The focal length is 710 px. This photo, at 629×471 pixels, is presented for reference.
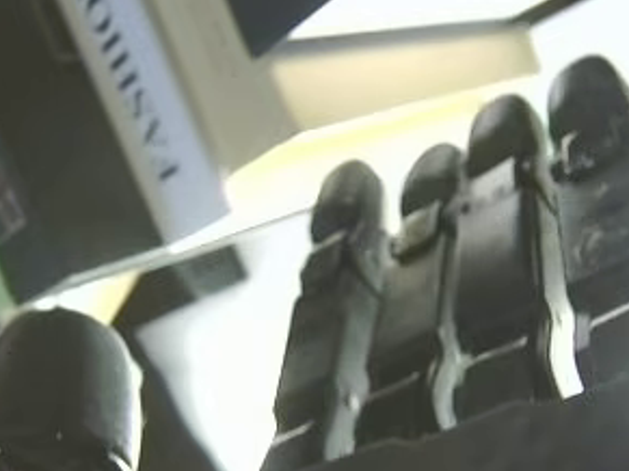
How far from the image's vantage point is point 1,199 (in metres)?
0.22

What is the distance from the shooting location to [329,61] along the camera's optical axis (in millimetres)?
214

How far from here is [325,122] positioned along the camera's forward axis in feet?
0.67

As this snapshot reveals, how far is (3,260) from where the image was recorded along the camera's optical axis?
227 mm

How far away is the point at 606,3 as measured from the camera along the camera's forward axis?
42.1 centimetres

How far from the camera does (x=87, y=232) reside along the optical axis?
220 millimetres

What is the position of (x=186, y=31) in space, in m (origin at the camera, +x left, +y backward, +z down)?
(0.035, -0.211, -0.056)

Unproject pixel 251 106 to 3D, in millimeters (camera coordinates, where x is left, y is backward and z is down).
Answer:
(17, -203, -34)

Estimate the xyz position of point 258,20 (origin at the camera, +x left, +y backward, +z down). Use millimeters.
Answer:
(14, -186, -52)

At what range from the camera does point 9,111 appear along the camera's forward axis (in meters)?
0.22

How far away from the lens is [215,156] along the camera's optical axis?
21.5 centimetres

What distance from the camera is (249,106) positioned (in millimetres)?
204
